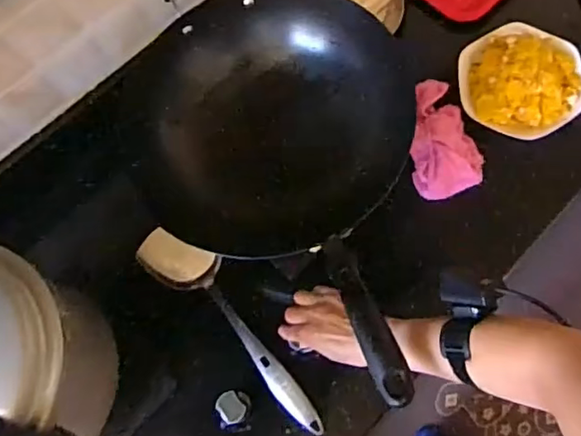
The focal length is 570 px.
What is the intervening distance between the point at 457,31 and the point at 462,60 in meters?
0.119

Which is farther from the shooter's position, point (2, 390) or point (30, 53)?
point (30, 53)

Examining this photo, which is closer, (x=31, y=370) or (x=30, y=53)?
(x=31, y=370)

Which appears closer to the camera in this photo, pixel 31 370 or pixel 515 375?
pixel 515 375

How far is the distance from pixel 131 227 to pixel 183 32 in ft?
0.879

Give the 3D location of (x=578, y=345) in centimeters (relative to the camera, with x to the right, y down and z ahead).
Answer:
(22.8, 10.2, 41.5)

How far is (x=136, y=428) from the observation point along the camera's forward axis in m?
0.771

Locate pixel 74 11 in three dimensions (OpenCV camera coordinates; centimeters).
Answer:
(-25.7, -25.9, 76.6)

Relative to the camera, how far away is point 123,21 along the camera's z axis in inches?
32.44

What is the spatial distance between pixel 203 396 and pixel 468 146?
1.648 ft

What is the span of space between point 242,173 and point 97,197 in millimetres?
189

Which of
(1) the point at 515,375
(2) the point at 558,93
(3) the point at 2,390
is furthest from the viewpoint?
(2) the point at 558,93

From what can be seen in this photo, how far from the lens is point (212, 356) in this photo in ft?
2.634

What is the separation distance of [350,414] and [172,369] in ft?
0.783

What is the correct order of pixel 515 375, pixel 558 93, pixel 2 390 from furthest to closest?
1. pixel 558 93
2. pixel 2 390
3. pixel 515 375

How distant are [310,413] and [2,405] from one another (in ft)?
1.104

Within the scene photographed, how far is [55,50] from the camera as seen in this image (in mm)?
793

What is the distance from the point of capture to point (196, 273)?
2.699 feet

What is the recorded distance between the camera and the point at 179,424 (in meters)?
0.780

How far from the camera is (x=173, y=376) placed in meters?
0.795

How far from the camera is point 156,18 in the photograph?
847mm

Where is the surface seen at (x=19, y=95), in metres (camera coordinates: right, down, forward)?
(-0.335, -0.161, 0.813)

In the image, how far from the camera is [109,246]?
822mm
